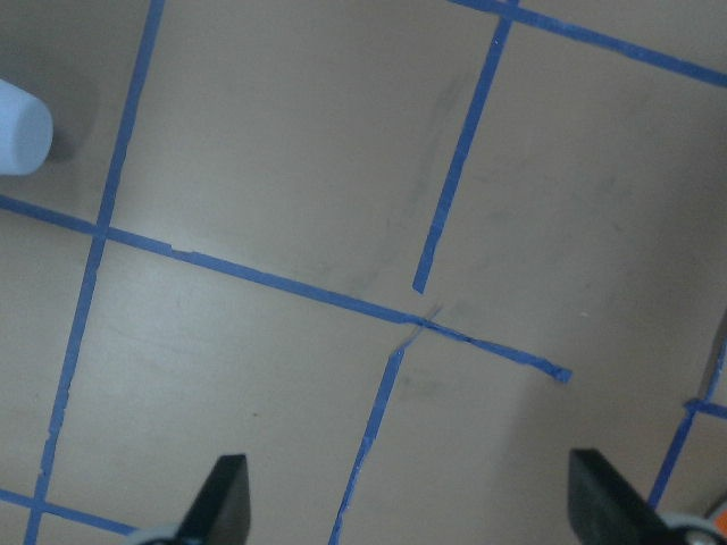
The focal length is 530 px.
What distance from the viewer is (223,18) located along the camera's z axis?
0.377 metres

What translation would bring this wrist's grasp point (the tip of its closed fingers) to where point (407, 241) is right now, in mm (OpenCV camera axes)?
(20, -83, 238)

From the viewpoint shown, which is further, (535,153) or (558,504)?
(558,504)

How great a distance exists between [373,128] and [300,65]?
0.069 m

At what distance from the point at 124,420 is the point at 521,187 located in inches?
14.15

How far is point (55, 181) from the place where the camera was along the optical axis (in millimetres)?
395

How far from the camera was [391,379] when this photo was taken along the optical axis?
41.4 centimetres

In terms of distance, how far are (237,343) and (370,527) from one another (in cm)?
18.7

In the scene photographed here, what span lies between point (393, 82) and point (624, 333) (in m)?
0.259

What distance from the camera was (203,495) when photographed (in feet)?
0.402

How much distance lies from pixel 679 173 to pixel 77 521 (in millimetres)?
550

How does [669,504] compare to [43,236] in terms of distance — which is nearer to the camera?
[43,236]

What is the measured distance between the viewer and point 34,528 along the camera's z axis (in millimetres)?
436

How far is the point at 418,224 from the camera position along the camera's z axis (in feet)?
1.302

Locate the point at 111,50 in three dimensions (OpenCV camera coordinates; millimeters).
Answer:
(-184, -162, 381)

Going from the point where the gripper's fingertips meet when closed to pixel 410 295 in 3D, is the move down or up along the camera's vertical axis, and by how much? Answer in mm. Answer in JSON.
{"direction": "up", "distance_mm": 41}

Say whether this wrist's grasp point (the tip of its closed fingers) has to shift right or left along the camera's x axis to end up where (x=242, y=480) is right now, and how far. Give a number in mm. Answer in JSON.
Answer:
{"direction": "left", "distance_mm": 44}

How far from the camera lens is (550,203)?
1.292 feet

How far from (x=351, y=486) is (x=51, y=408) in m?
0.248

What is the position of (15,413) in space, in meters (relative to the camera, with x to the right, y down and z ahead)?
(-0.281, 0.112, 0.421)

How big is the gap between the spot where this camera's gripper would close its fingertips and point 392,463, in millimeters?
281

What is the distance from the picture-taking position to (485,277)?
1.319 feet

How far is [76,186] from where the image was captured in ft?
1.296

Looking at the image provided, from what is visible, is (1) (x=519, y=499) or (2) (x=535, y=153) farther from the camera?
(1) (x=519, y=499)

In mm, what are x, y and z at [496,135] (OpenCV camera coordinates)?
(97, -102, 387)
